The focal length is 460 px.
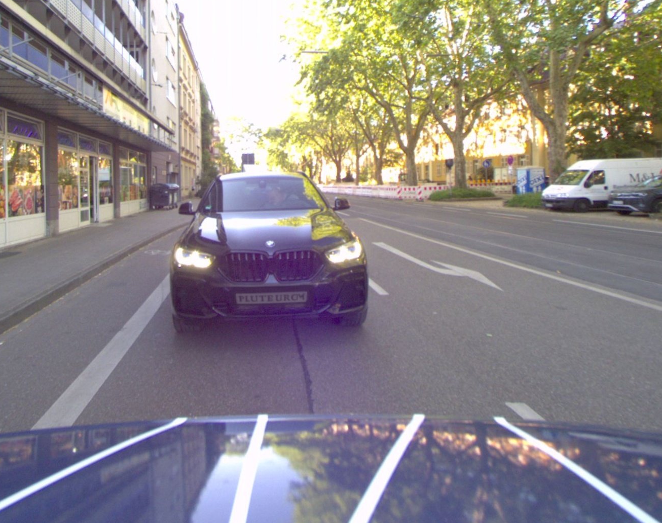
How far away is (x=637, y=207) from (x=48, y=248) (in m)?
20.2

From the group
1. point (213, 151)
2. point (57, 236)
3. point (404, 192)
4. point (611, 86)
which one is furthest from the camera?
point (213, 151)

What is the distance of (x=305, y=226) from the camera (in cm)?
537

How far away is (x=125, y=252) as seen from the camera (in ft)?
33.4

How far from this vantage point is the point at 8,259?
8629 mm

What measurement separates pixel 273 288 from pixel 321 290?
45cm

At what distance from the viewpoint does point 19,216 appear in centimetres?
949

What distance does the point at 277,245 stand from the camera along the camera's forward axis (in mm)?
4487

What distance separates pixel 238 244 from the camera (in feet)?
14.5

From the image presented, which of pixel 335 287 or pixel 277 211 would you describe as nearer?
pixel 335 287

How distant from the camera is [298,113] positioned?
70.4m

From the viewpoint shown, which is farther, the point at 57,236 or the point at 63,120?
the point at 57,236

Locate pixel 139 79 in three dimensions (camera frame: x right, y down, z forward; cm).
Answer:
(-944, -880, 2040)

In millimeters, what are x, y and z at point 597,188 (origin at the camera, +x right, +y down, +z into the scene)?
(11318, -3332, 21789)

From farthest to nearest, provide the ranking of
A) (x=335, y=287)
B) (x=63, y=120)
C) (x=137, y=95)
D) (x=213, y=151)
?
(x=213, y=151) → (x=137, y=95) → (x=63, y=120) → (x=335, y=287)

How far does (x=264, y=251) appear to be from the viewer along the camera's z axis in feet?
14.0

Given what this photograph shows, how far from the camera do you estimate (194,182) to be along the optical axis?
144 ft

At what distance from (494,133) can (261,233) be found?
52688 millimetres

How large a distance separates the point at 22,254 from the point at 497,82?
1473 inches

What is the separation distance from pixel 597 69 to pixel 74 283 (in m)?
35.3

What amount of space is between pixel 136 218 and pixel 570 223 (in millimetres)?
16599

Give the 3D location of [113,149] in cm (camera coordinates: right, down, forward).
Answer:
(-857, -428, 1657)

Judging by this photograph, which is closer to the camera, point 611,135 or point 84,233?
point 84,233
